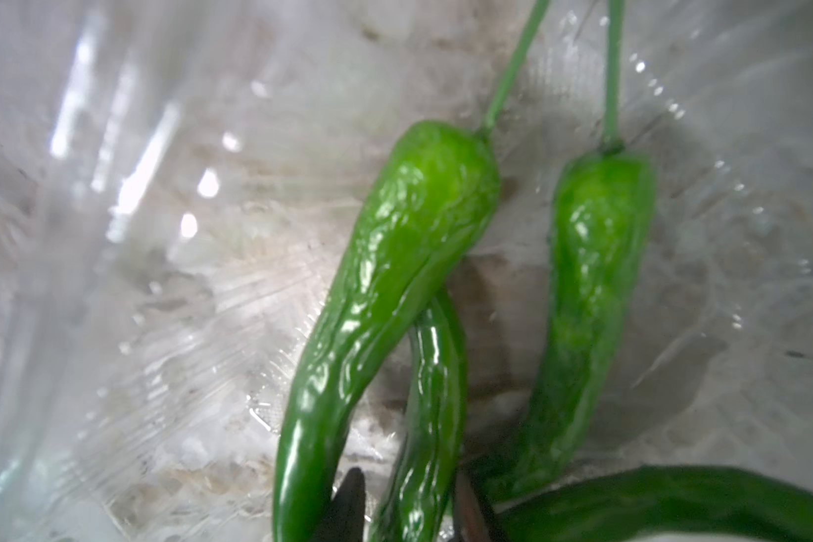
What planar nudge makes the fingers point straight at the small green pepper @ column 417, row 528? Reply in plain English.
Answer: Translate 0.2 cm to the right and 0.3 cm down.
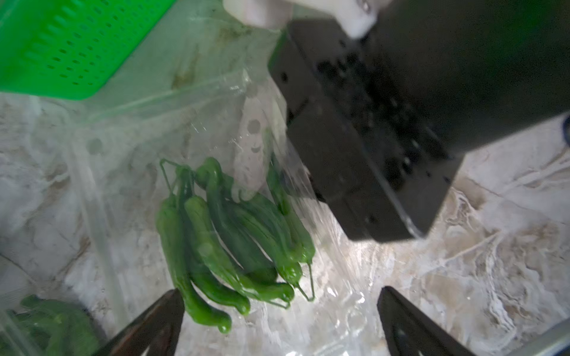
What planar nudge makes the fingers point straight at the container @ column 218, row 119? Reply in plain English.
Answer: Translate 6.0 cm to the left and 5.3 cm up.
